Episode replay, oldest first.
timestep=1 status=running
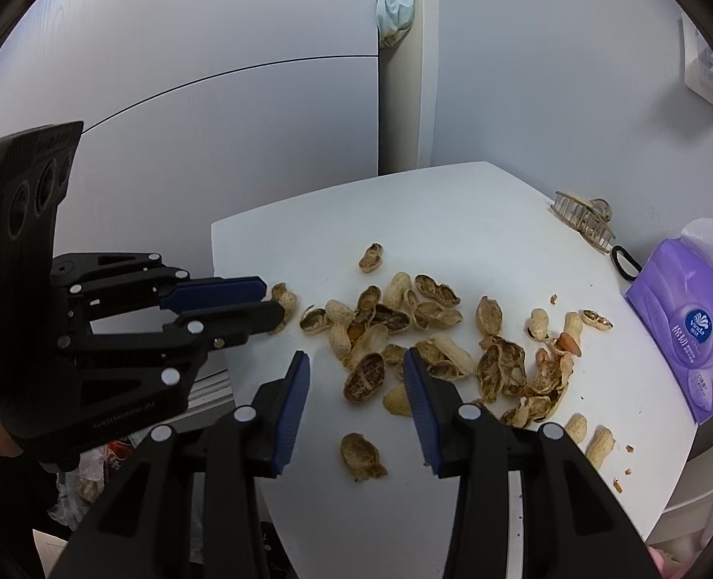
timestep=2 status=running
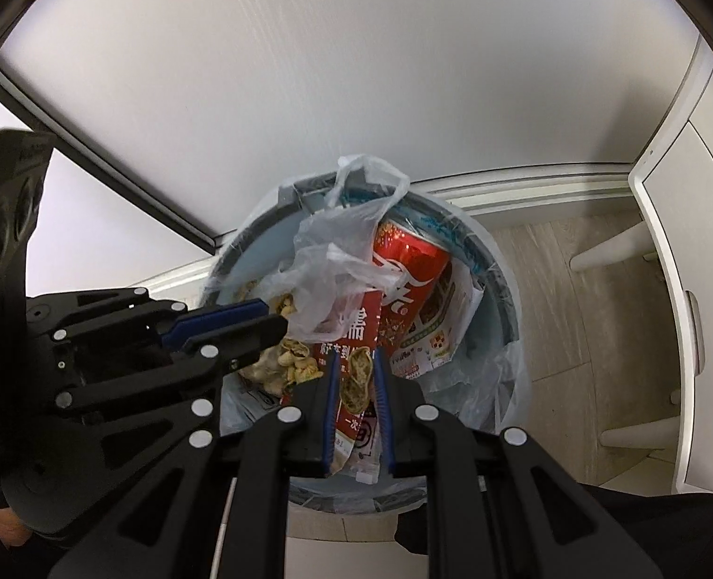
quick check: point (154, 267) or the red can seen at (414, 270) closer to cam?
the red can seen at (414, 270)
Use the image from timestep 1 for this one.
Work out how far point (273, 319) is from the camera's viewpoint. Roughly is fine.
approximately 0.14 m
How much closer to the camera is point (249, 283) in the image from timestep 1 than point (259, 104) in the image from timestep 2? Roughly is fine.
0.11 m
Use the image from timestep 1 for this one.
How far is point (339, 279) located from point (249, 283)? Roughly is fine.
approximately 0.06 m
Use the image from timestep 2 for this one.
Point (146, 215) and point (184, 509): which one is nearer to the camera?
point (184, 509)
